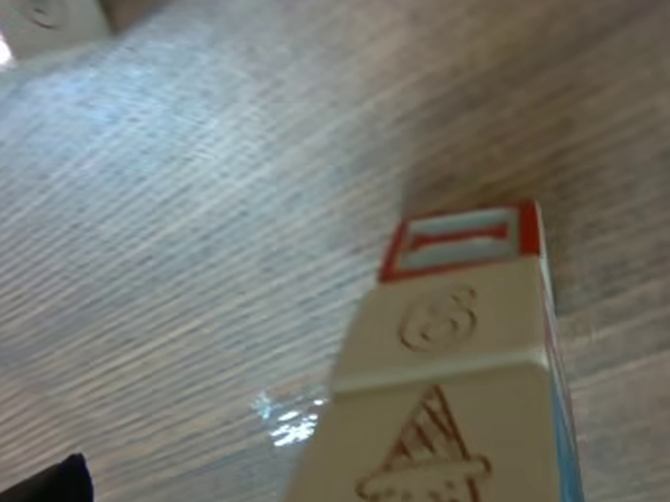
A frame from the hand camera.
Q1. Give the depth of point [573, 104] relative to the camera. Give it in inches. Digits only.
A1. 4.7

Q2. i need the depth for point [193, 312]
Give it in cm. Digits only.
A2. 16.6

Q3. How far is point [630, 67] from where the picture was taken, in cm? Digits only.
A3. 11.4

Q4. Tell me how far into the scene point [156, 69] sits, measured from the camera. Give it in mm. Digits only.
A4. 139

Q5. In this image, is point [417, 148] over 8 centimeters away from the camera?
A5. yes

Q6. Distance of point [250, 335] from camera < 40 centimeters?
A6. yes

